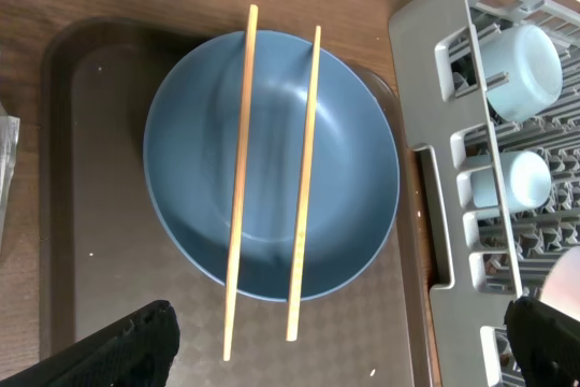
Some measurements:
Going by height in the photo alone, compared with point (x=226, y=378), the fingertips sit higher.
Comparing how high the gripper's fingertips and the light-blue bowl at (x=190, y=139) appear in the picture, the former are lower.
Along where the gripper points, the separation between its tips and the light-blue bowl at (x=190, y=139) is 17.9 centimetres.
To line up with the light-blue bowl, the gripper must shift left.
